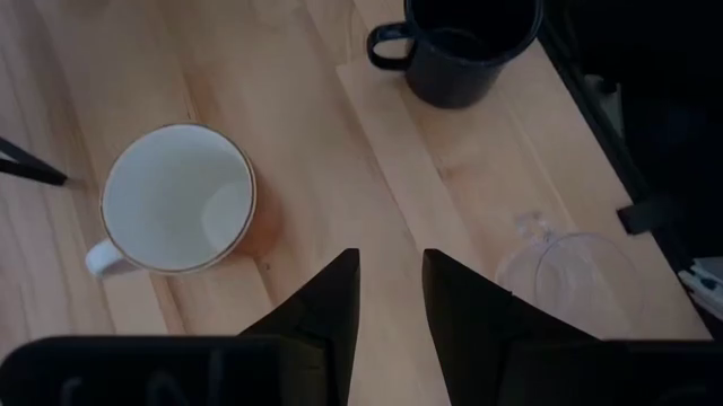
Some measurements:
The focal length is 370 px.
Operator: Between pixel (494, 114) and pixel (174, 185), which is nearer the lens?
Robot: pixel (174, 185)
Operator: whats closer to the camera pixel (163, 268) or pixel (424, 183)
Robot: pixel (163, 268)
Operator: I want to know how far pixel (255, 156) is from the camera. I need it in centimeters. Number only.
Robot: 34.3
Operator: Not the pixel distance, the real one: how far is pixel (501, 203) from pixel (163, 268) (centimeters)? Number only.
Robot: 27.2
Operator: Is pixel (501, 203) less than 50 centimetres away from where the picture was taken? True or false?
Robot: True
